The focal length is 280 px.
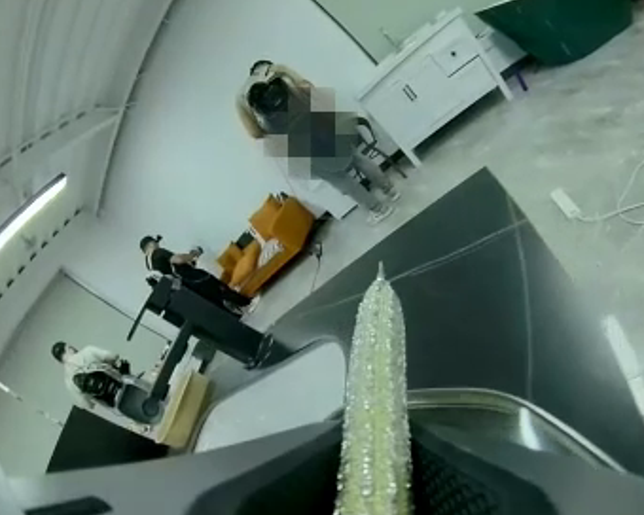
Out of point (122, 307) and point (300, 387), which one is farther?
point (122, 307)

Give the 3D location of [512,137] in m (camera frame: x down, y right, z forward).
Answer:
(-0.812, 1.189, 1.526)

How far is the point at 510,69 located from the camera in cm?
193.4

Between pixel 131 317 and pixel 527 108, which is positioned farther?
pixel 131 317

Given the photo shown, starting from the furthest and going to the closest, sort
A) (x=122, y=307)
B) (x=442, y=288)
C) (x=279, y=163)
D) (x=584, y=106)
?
(x=122, y=307)
(x=279, y=163)
(x=584, y=106)
(x=442, y=288)

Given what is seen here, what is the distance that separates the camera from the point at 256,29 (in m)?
2.420

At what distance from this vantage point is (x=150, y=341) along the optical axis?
4.036 m

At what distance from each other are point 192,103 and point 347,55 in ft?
5.704

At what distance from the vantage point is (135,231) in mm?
4279

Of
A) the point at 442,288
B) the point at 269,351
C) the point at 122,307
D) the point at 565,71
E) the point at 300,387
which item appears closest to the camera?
the point at 442,288

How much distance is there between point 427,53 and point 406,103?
0.417 metres

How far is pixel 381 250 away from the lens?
32.8cm

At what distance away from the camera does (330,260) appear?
104.53 inches

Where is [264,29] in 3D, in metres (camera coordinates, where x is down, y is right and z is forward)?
(-2.184, -0.626, 2.411)

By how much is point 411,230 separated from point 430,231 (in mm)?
34

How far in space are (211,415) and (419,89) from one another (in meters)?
2.432

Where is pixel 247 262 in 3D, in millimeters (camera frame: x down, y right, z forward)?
(53, -934, 3585)

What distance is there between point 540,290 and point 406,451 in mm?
126

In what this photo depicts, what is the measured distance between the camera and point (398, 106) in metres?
2.141

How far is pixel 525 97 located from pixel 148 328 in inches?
210.12

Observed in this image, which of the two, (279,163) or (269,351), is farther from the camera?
(279,163)

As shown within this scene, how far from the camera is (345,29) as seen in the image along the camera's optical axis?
230.5 cm

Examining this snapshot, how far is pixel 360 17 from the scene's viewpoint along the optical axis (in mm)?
2216
